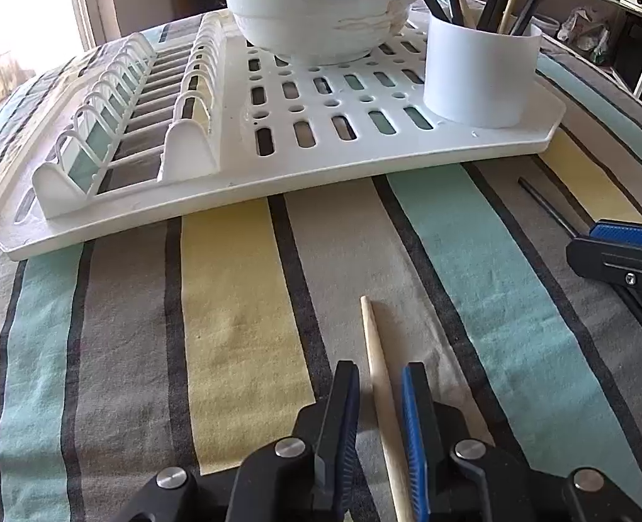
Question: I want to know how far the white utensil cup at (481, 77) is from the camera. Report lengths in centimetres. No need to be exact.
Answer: 18 cm

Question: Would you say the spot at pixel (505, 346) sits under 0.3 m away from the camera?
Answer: Yes

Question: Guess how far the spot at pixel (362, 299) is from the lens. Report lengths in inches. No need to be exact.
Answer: 6 in

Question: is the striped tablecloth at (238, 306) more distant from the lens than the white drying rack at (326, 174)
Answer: No

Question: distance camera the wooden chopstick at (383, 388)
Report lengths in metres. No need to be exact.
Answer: 0.12 m

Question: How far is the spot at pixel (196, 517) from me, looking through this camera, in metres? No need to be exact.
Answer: 0.07 m

